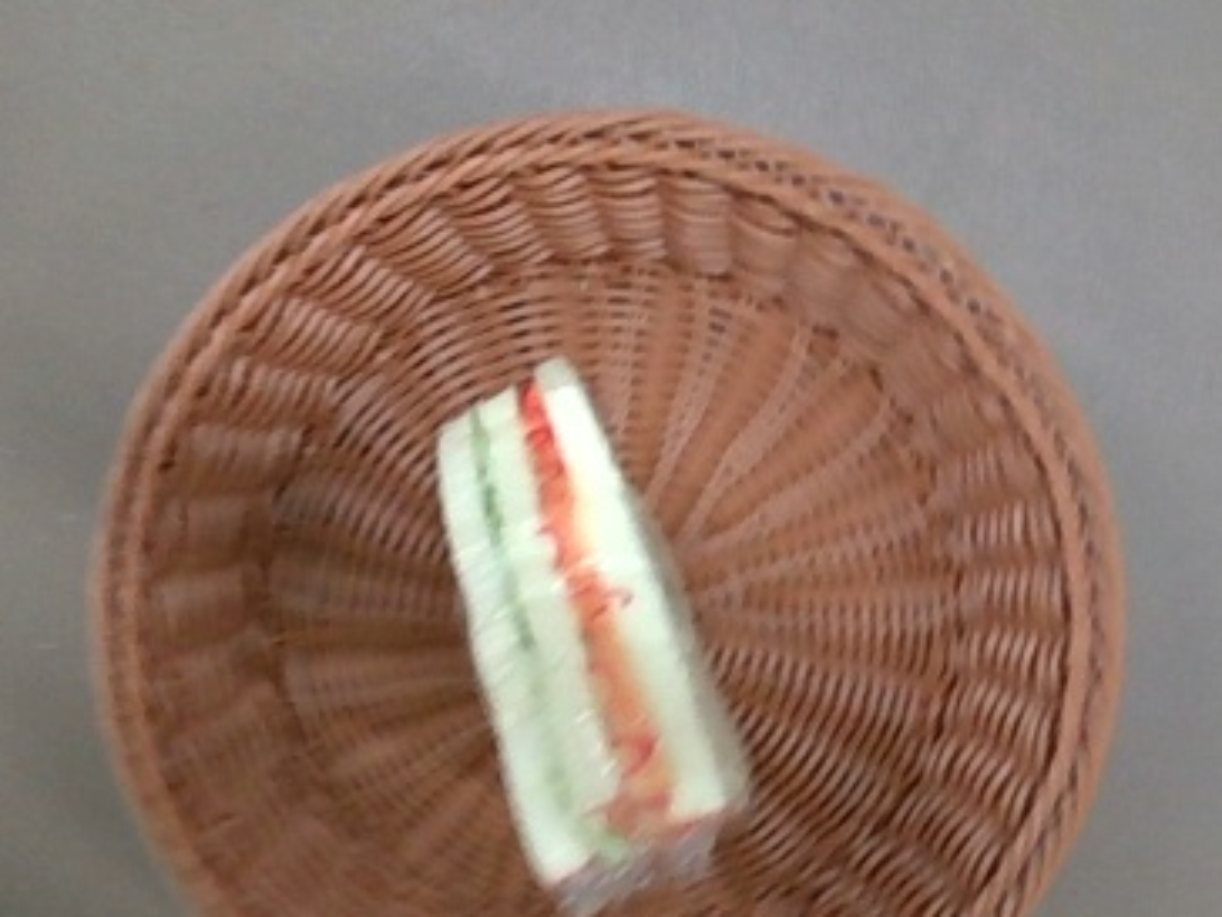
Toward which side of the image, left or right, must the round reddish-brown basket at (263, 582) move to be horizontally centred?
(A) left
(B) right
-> (B) right
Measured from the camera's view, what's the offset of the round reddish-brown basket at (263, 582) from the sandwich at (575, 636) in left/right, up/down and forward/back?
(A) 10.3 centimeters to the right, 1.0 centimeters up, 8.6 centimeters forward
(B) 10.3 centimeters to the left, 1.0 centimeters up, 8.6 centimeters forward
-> (B) 10.3 centimeters to the left, 1.0 centimeters up, 8.6 centimeters forward
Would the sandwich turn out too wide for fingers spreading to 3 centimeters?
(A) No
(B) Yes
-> (B) Yes
